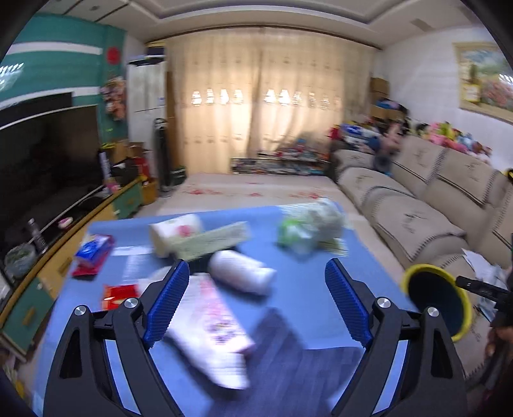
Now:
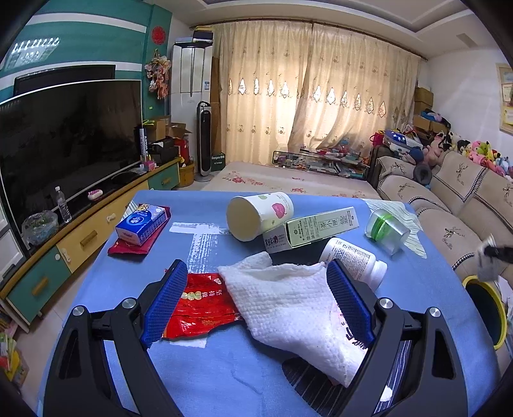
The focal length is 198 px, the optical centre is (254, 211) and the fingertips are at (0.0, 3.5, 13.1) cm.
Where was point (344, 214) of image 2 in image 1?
[233, 229]
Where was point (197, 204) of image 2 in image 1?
[133, 231]
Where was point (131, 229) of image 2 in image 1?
[85, 257]
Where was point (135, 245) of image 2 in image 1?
[90, 268]
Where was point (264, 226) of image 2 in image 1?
[174, 245]
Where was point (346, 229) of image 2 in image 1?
[236, 241]
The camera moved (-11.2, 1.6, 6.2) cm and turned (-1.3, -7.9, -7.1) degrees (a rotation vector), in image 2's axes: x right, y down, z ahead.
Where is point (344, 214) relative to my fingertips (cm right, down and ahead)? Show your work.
Same point in image 1: (233, 229)
Lens distortion: too large to triangulate
Depth ≈ 24.3 cm
Right of the camera ≈ 11.8 cm
Down from the camera ≈ 0.4 cm
From the fingertips = (right, down, depth) - fingertips = (11.8, 0.4, 24.3) - (0.0, 3.5, 13.1) = (11.8, -3.1, 11.2) cm
Between the fingers? no
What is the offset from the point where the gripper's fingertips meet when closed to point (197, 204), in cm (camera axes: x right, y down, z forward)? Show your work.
Same point in image 1: (133, 231)
Lens distortion: too large to triangulate
Depth ≈ 35.9 cm
Right of the camera ≈ -10.8 cm
Down from the camera ≈ -1.2 cm
From the fingertips = (right, down, depth) - fingertips = (-10.8, -1.2, 35.9) - (0.0, 3.5, 13.1) = (-10.8, -4.7, 22.8) cm
Between the fingers? no
